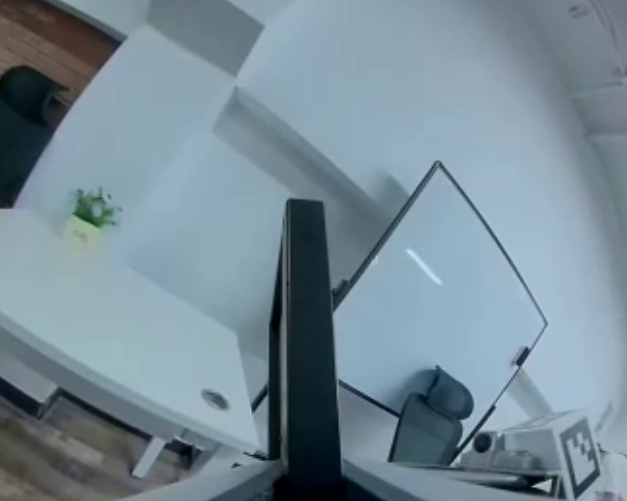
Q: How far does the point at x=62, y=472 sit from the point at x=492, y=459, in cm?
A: They're about 127.2 centimeters apart.
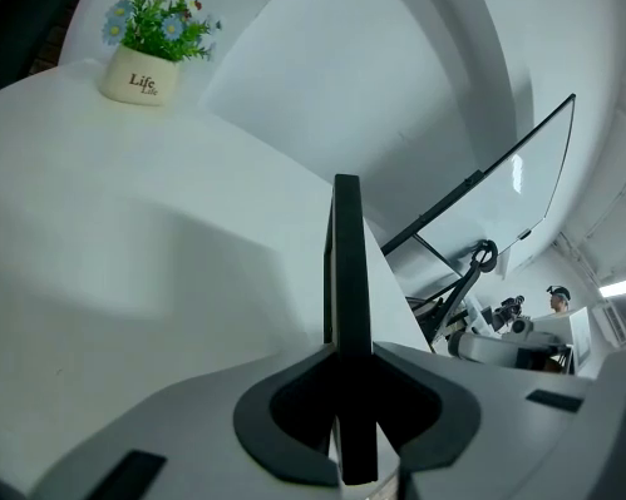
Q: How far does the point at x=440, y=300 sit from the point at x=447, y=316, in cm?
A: They're about 19.9 centimeters apart.
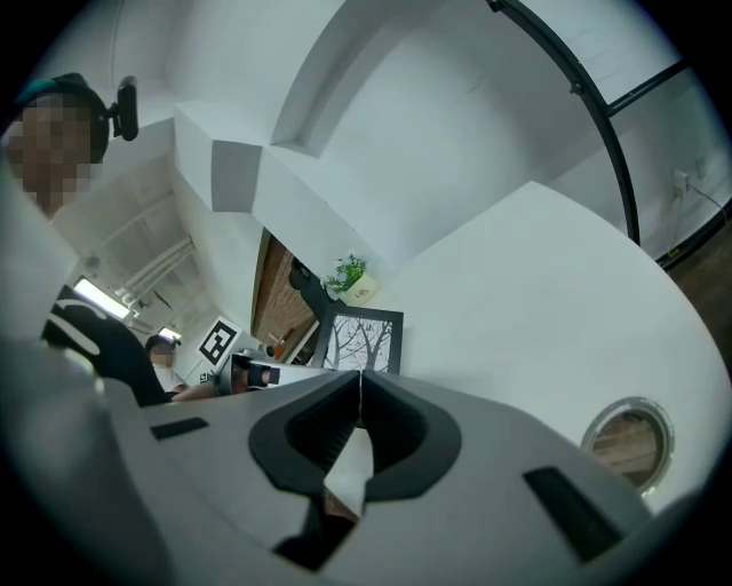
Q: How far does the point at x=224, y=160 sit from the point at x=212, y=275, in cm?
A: They're about 264.7 centimeters apart.
